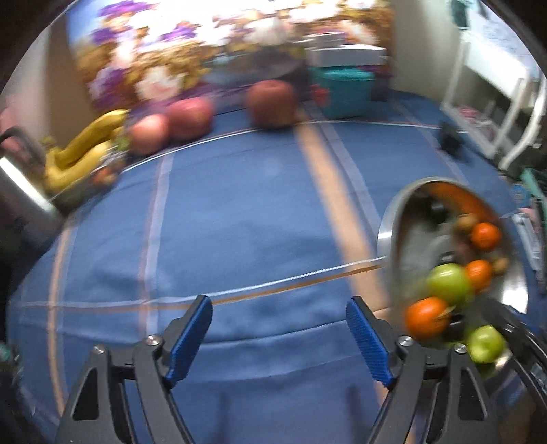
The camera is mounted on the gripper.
Checking the desk at column 239, row 219 against the spot at pixel column 344, row 412, the farther from the camera turns out to be the desk at column 239, row 219.
Checking the spot at pixel column 255, row 101 against the green fruit at column 448, row 283, the farther from the camera turns out to be the spot at pixel column 255, row 101.
Checking the spot at pixel column 371, row 232 against the metal bowl at column 388, row 236, the farther from the camera turns out to be the spot at pixel column 371, row 232.
